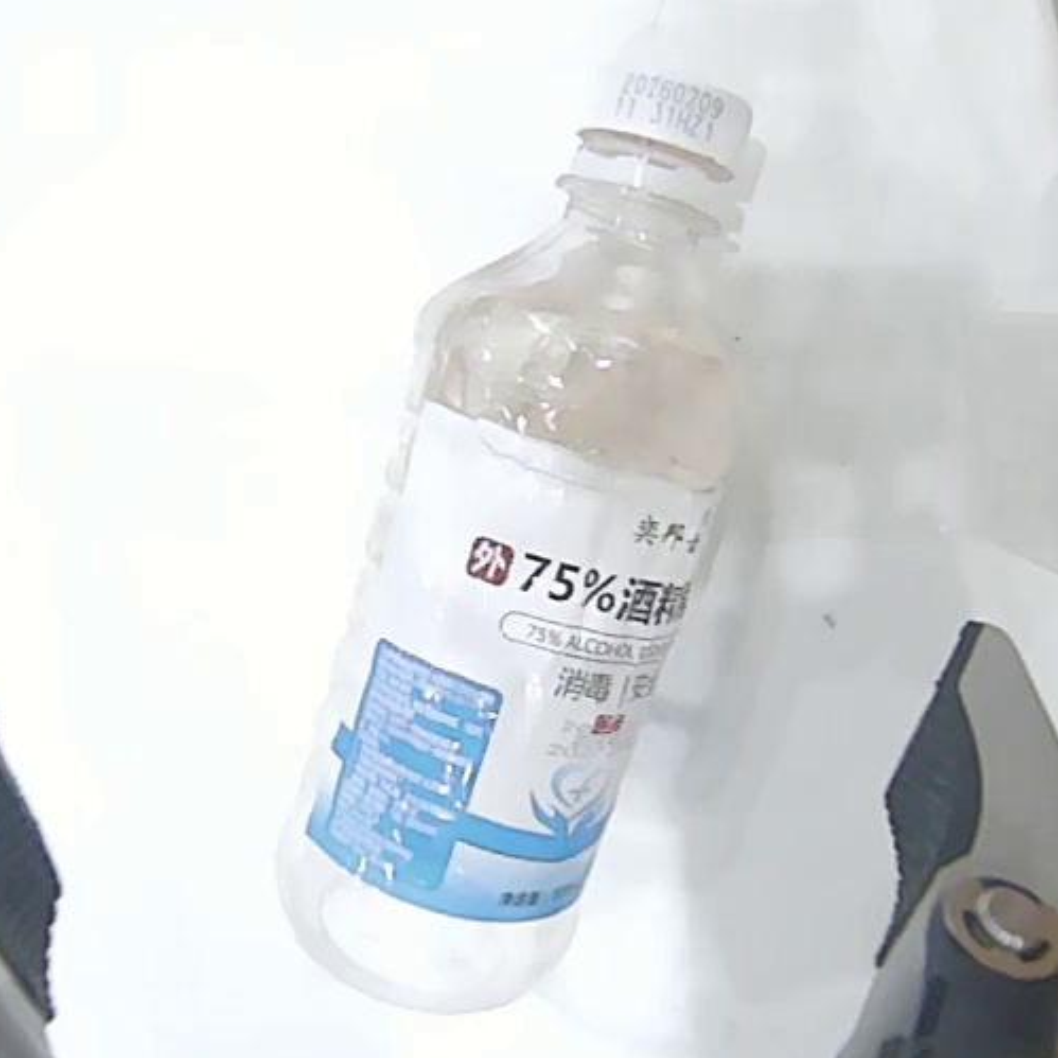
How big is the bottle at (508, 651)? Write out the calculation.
Real size ≈ 17.3 cm
Endpoints: (414, 1008), (662, 74)
Apparent size = √((662 - 414)² + (1008 - 74)²) = 966 px
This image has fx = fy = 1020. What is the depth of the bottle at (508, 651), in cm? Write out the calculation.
Depth = focal length × real size / apparent size = 1020 × 17.3 / 966 = 18.3 cm
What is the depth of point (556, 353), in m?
0.164
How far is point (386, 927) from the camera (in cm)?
19.4
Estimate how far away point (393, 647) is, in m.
0.183
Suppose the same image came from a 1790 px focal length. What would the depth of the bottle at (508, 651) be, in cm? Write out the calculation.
Depth = focal length × real size / apparent size = 1790 × 17.3 / 966 = 32.1 cm
